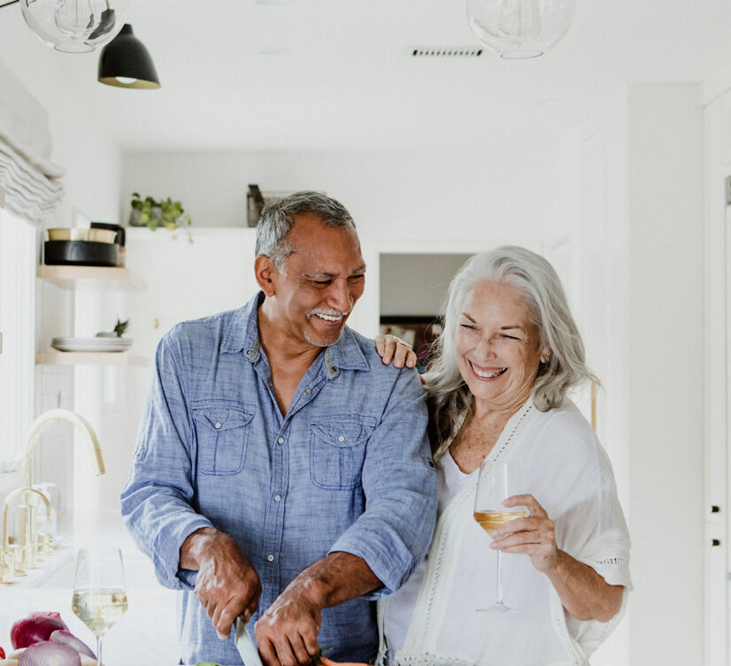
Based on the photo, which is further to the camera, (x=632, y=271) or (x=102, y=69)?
(x=632, y=271)

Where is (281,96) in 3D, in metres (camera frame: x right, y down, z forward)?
(-0.40, -1.13, 4.53)

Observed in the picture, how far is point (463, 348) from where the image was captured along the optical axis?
1839 millimetres

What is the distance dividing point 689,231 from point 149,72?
252 cm

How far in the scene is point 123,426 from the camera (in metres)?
5.49

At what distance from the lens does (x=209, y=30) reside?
360 cm

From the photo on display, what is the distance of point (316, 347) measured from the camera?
1848 mm

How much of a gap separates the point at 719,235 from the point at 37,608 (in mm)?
3115

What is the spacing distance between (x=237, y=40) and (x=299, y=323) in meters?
2.26

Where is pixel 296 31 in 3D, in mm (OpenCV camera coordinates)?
(-261, -1146, 3612)

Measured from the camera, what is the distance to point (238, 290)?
5.67 metres

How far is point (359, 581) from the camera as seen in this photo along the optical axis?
4.98 feet

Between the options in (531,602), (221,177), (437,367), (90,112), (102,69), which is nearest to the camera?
(531,602)

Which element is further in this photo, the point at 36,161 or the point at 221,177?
the point at 221,177

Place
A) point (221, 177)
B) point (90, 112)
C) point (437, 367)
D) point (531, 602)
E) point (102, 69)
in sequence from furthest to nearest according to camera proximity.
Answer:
1. point (221, 177)
2. point (90, 112)
3. point (102, 69)
4. point (437, 367)
5. point (531, 602)

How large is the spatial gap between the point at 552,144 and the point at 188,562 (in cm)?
452

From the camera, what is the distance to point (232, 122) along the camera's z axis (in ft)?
16.5

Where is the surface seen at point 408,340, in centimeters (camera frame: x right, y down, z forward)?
(33, 6, 728)

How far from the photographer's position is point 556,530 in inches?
69.7

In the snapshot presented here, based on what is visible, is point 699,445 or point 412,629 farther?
point 699,445

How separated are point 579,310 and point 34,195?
2.95 m

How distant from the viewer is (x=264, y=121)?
5016 mm

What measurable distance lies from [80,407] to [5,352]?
3.73ft
